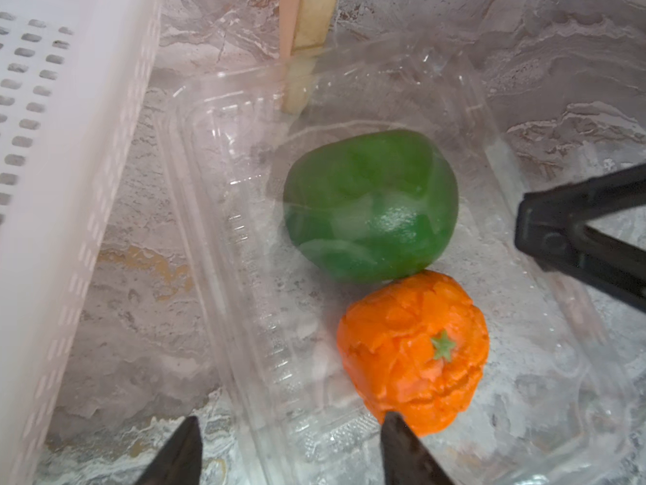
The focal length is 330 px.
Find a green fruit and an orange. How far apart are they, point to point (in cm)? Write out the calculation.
Green fruit: pixel (371, 205), depth ≈ 11.8 cm
Orange: pixel (415, 352), depth ≈ 12.1 cm
Difference in the image plane ≈ 5.3 cm
Depth difference = 12.1 − 11.8 = 0.3 cm
Total distance = √(difference in the image plane² + depth difference²) = √(5.3² + 0.3²) = 5.3 cm
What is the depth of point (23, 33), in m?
0.177
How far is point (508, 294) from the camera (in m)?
0.190
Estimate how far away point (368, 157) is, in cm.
12.4
